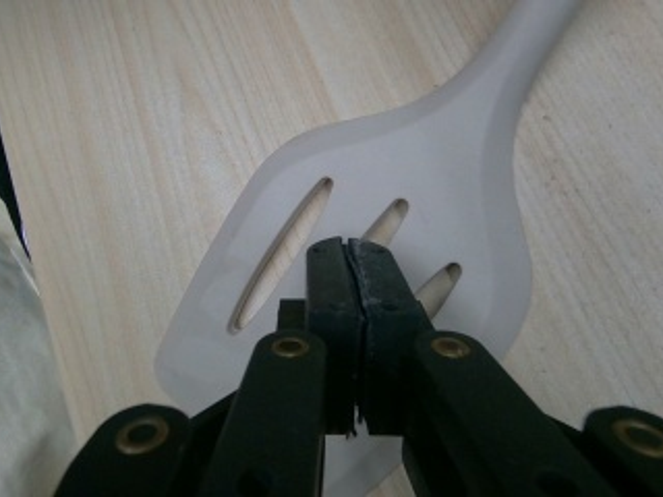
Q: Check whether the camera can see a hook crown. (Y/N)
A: N
